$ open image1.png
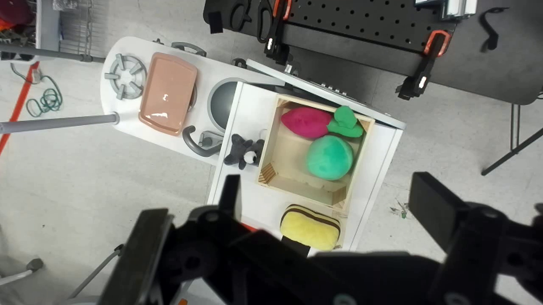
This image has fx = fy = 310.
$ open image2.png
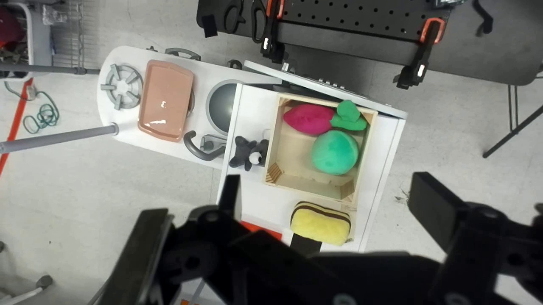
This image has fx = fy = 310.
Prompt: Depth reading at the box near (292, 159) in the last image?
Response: 49.7 centimetres

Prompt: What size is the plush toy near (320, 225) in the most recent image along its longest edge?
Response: 9.0 centimetres

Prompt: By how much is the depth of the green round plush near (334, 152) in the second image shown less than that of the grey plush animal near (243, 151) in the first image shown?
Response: 7.1 centimetres

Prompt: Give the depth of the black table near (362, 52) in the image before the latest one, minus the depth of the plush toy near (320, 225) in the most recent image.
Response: 9.9 centimetres

